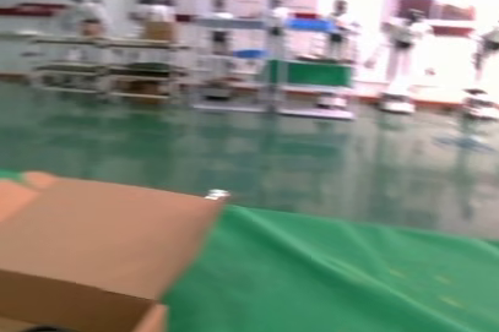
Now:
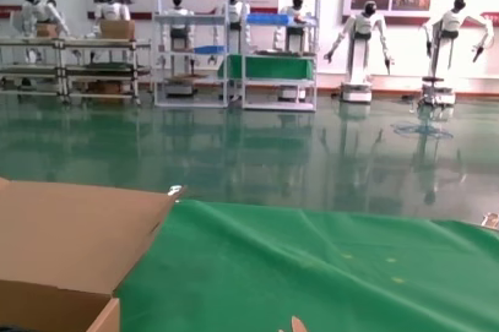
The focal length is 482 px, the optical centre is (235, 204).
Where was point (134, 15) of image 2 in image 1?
[175, 17]
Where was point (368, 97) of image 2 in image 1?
[408, 107]
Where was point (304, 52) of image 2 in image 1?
[344, 59]
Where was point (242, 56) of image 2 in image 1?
[280, 62]
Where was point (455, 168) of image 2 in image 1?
[496, 184]
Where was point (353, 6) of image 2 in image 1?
[397, 14]
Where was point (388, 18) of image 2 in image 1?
[432, 28]
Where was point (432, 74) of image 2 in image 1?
[475, 86]
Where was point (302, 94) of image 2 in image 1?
[340, 102]
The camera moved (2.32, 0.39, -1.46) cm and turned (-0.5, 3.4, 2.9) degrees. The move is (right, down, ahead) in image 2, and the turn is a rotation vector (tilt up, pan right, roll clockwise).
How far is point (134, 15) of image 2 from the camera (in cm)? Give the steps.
Match in image 1: (175, 17)
Lens distortion: small
Corrected for the turn = (175, 17) rotated by (0.5, -3.4, -2.9) degrees = (136, 14)
Disparity in x = 136 - 134 = 2 px, too small to triangulate
Estimated depth ≈ 465.7 cm
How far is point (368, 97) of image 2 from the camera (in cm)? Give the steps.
Match in image 1: (408, 107)
Lens distortion: small
Corrected for the turn = (408, 107) rotated by (0.5, -3.4, -2.9) degrees = (372, 97)
Disparity in x = 372 - 368 = 4 px, too small to triangulate
Estimated depth ≈ 468.7 cm
